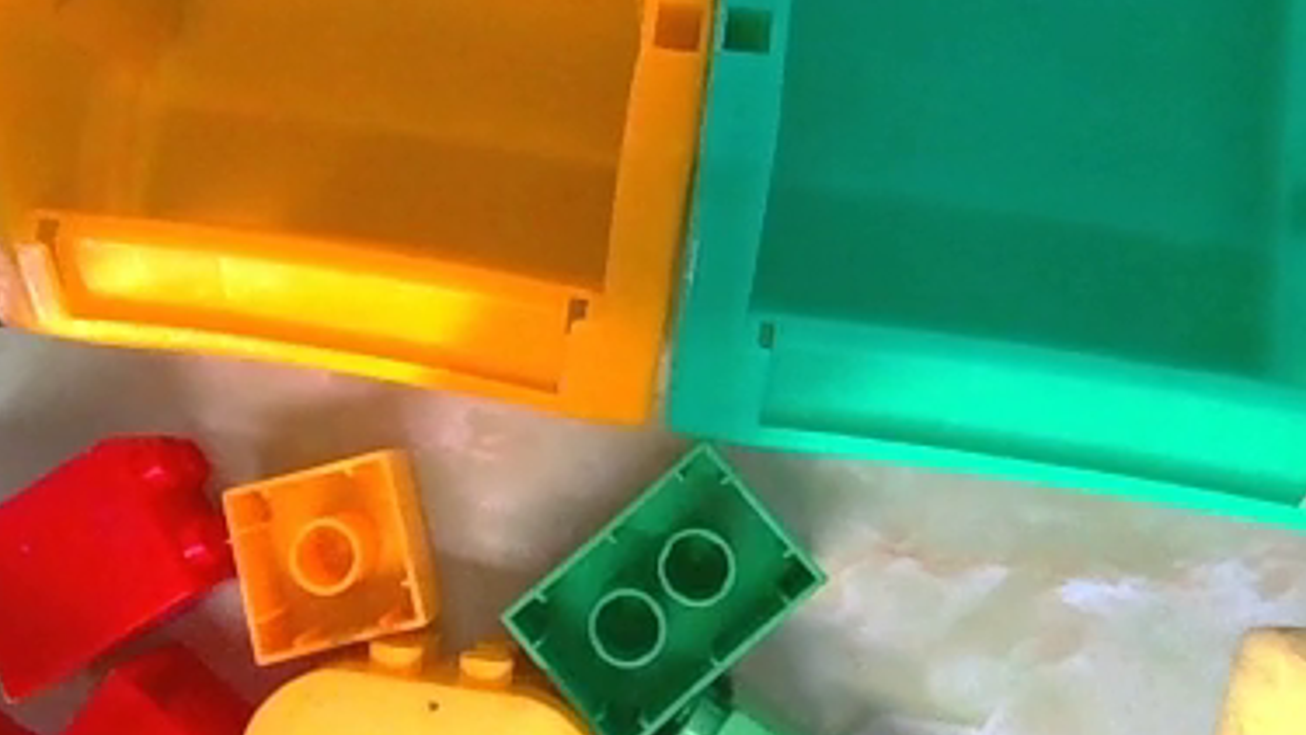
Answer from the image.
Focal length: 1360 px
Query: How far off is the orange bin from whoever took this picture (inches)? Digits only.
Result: 11.0
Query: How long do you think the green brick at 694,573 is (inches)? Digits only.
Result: 1.8
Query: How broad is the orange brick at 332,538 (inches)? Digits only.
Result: 1.3
